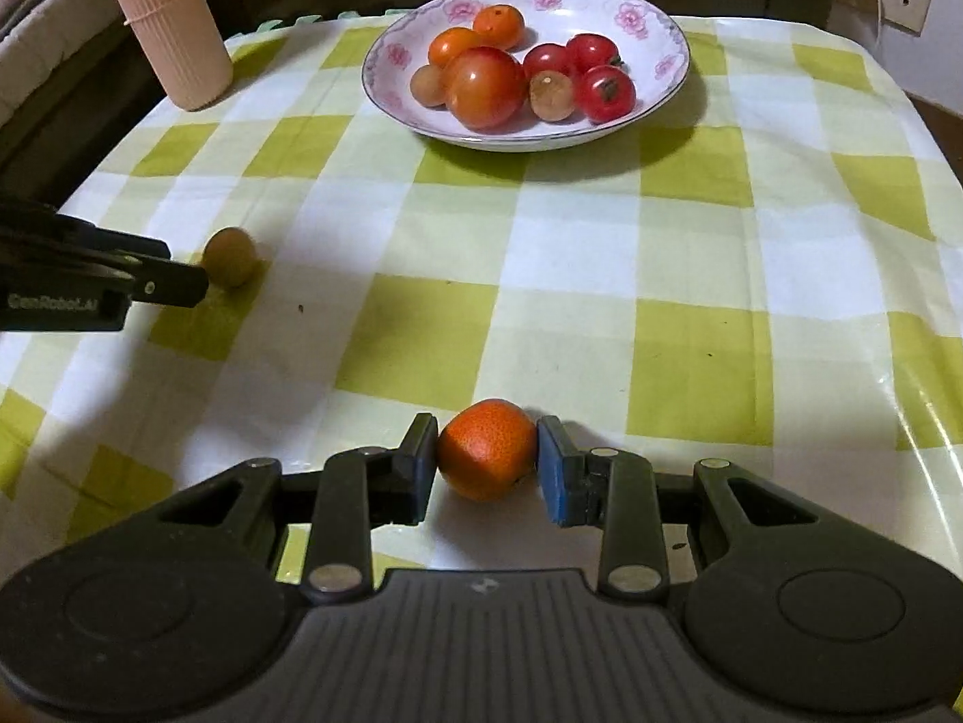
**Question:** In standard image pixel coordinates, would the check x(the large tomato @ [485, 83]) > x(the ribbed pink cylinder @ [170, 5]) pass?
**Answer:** Yes

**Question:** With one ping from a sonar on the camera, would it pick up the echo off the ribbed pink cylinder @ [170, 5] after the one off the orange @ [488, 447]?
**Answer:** Yes

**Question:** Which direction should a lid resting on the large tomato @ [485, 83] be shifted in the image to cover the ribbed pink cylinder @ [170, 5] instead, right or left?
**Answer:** Left

